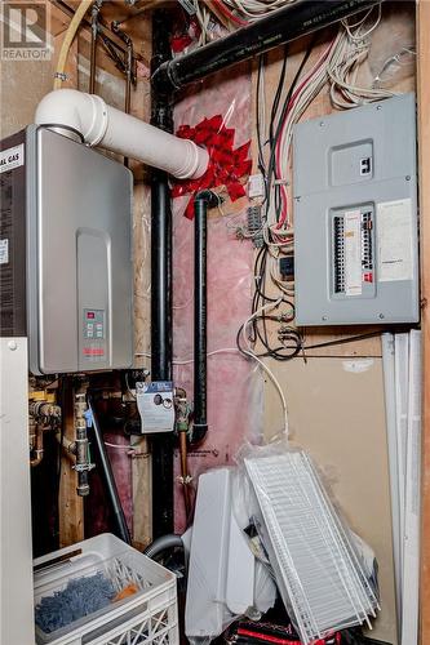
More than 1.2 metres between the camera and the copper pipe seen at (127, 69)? Yes
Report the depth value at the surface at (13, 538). About 0.98 metres
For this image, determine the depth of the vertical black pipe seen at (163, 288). About 1.79 metres
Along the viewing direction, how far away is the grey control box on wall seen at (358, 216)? About 1.39 metres
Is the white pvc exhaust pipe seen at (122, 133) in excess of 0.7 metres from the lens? Yes
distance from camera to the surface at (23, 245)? About 1.29 metres
